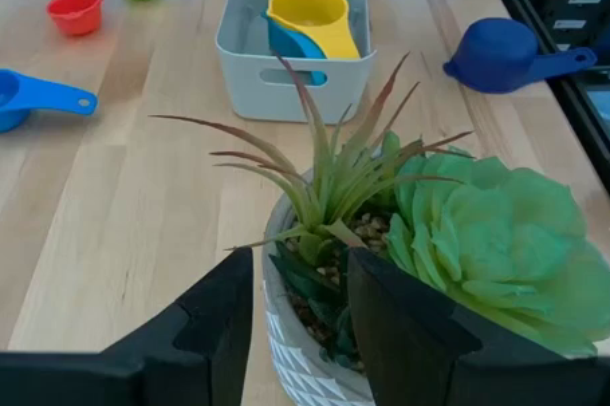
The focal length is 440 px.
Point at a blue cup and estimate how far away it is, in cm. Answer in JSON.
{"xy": [498, 63], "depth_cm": 41.9}
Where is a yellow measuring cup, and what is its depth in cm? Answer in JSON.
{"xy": [310, 8], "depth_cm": 44.7}
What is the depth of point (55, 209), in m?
0.369
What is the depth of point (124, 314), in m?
0.313
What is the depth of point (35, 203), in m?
0.375
